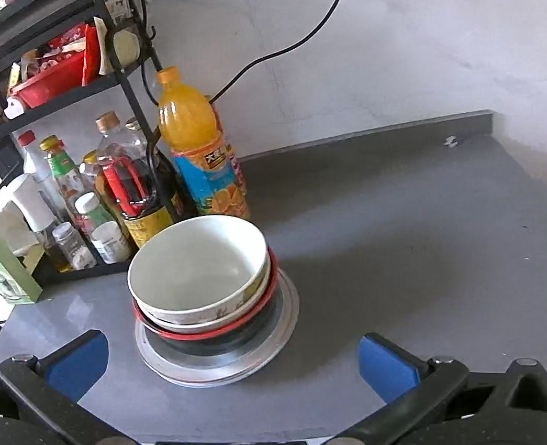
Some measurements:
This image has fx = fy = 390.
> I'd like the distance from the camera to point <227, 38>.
58.2 cm
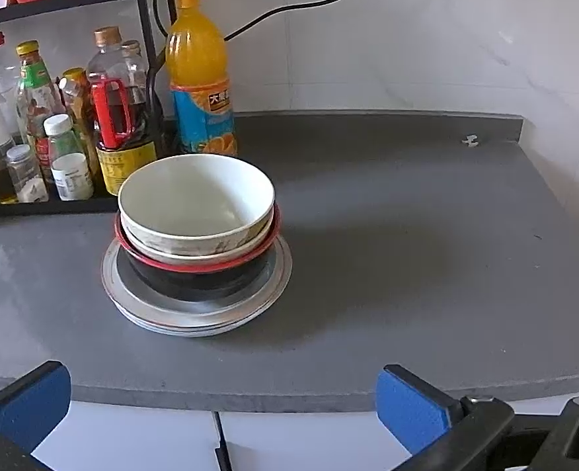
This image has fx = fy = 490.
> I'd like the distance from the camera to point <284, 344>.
47.9 cm
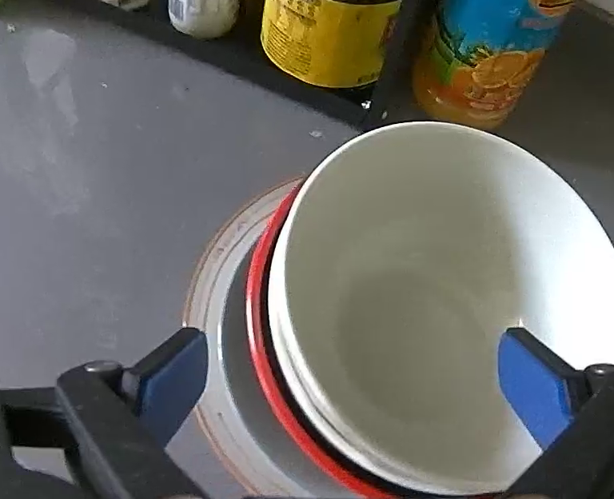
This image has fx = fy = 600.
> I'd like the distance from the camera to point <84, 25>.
42.0 cm
